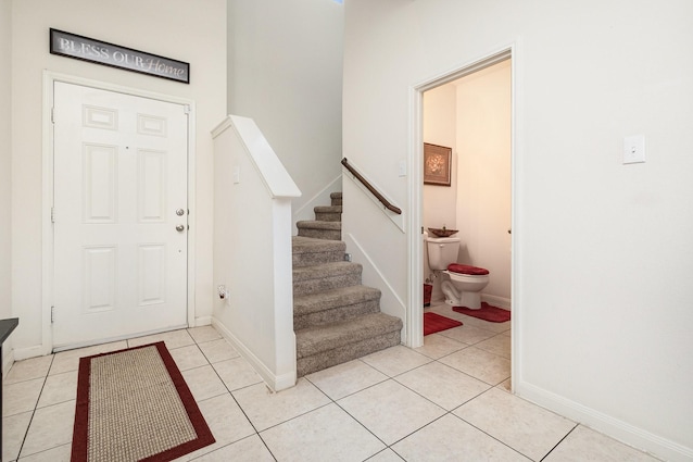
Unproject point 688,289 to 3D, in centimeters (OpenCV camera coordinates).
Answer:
(138, 24, 131)

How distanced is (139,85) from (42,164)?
928 mm

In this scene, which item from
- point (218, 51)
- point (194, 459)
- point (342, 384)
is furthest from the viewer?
point (218, 51)

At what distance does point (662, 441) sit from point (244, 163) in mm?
2616

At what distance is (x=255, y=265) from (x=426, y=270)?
93.3 inches

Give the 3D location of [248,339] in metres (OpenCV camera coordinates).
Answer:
(-0.69, 0.76, 2.26)

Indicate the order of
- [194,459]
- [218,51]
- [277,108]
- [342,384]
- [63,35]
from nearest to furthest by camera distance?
[194,459]
[342,384]
[63,35]
[218,51]
[277,108]

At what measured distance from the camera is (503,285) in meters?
3.70

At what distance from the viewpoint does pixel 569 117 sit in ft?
5.30

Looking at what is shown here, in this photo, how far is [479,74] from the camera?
12.5 feet

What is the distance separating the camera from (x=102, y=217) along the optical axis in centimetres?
253

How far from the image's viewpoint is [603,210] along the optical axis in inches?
59.7

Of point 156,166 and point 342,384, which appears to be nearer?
point 342,384

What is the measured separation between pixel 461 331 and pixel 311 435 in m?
1.86

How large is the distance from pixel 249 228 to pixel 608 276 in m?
2.01

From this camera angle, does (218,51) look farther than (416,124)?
Yes

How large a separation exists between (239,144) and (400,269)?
1548 millimetres

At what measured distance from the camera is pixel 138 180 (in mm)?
2659

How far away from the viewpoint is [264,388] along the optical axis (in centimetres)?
191

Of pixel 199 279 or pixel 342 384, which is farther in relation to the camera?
pixel 199 279

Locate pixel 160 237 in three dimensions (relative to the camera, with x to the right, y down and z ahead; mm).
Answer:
(-1590, 55, 2759)

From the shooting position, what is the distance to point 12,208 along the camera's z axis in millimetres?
2229

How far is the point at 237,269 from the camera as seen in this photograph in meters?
2.43
